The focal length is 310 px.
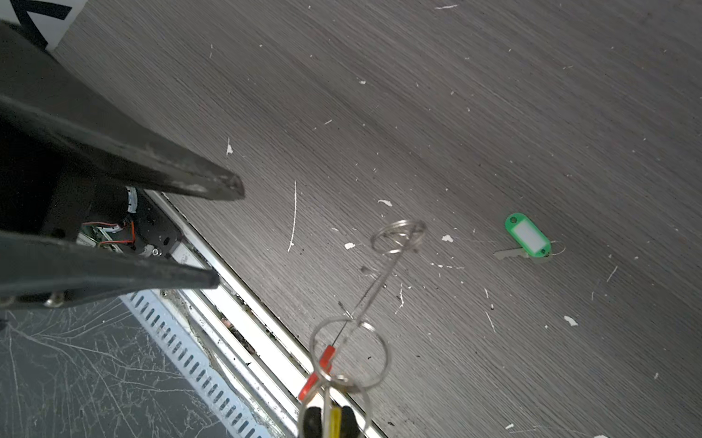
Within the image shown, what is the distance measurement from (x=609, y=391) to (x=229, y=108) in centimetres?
49.9

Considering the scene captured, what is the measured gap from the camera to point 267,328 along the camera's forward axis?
35.7 cm

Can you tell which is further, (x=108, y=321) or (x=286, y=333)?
(x=108, y=321)

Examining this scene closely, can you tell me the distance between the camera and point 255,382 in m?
0.339

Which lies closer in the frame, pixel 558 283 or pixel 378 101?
pixel 558 283

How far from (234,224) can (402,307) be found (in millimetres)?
218

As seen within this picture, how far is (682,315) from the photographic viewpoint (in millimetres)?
304

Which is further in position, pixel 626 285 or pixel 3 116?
pixel 626 285

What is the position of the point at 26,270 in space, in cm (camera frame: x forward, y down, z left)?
(7.5, 1.3, 8.6)

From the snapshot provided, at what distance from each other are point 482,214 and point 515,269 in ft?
0.201

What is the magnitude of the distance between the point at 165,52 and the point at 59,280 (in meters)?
0.441

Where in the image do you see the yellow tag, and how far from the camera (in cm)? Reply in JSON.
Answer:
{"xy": [335, 427], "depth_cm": 7.7}

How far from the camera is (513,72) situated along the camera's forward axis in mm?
354

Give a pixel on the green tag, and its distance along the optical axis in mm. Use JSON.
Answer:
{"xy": [527, 235], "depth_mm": 325}

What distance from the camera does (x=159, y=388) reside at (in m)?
0.351

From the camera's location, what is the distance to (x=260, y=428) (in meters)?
0.332

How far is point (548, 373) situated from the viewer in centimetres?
31.0

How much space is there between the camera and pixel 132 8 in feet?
1.422

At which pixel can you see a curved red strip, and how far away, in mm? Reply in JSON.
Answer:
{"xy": [326, 357], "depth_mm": 335}

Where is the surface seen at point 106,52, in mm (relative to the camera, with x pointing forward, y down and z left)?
(430, -219, 346)
